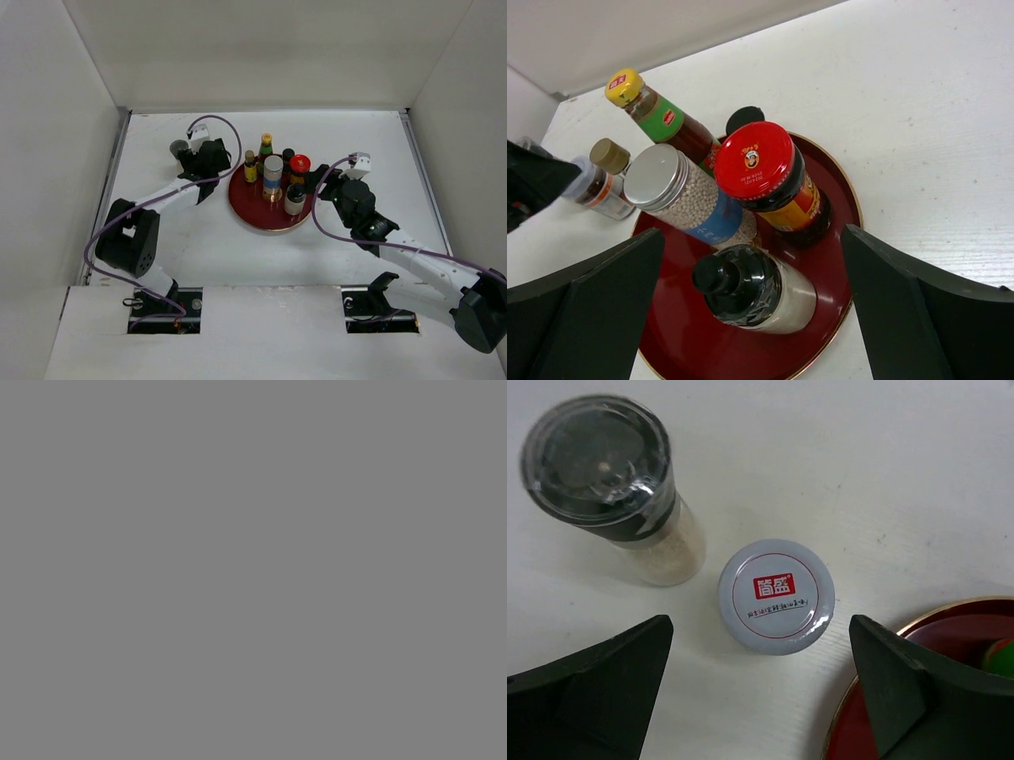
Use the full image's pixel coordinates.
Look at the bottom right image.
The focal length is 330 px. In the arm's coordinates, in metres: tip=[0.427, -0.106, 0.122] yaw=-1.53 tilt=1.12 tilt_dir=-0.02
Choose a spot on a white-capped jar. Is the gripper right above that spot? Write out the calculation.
White-capped jar: at (776, 597)
Going straight down, the gripper lands at: (757, 627)
Gap right in the picture ~ 0.010 m
Gap up in the picture ~ 0.015 m
Picture right, in the arm's axes = (cos(yaw), sin(yaw)) = (cos(-1.53), sin(-1.53)) = (0.041, -0.999)
Picture up, in the arm's axes = (-sin(yaw), cos(yaw)) = (0.999, 0.041)
Move = gap right * picture right + gap up * picture up = 0.010 * (0.041, -0.999) + 0.015 * (0.999, 0.041) = (0.015, -0.009) m
Target = tip + move = (0.427, -0.106) + (0.015, -0.009) = (0.442, -0.115) m
Length of the move = sqrt(0.015**2 + (-0.009)**2) = 0.017 m
Lined up (within 0.02 m)? 0.017 < 0.02, so yes
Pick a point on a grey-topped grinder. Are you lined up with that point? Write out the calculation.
Grey-topped grinder: at (599, 464)
Going straight down, the gripper lands at: (757, 627)
Gap right in the picture ~ -0.069 m
Gap up in the picture ~ 0.062 m
Picture right, in the arm's axes = (cos(yaw), sin(yaw)) = (cos(-1.53), sin(-1.53)) = (0.041, -0.999)
Picture up, in the arm's axes = (-sin(yaw), cos(yaw)) = (0.999, 0.041)
Move = gap right * picture right + gap up * picture up = -0.069 * (0.041, -0.999) + 0.062 * (0.999, 0.041) = (0.059, 0.071) m
Target = tip + move = (0.427, -0.106) + (0.059, 0.071) = (0.486, -0.035) m
Length of the move = sqrt(0.059**2 + 0.071**2) = 0.092 m
Lined up (within 0.02 m)? 0.092 >= 0.02, so no
